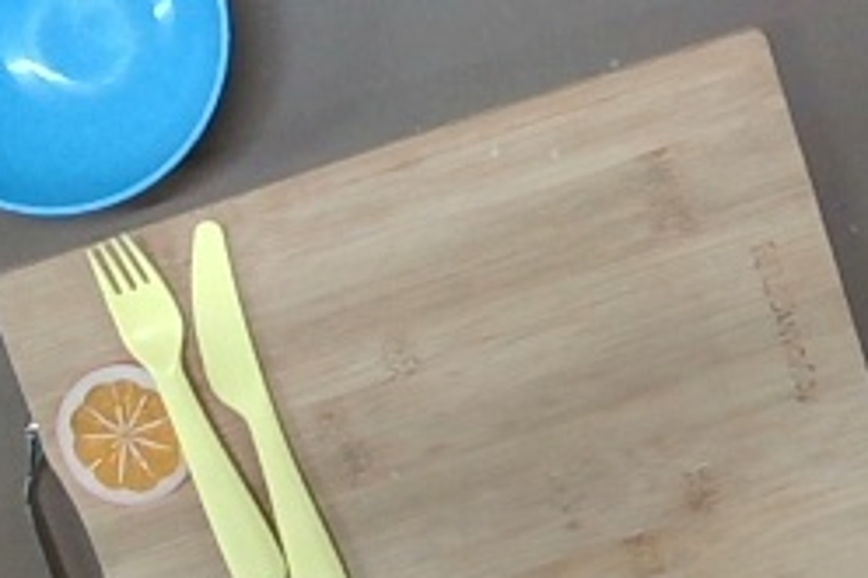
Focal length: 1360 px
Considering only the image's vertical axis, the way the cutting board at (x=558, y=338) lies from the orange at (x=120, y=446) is up.
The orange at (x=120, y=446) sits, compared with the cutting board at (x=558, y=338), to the left in the photo.
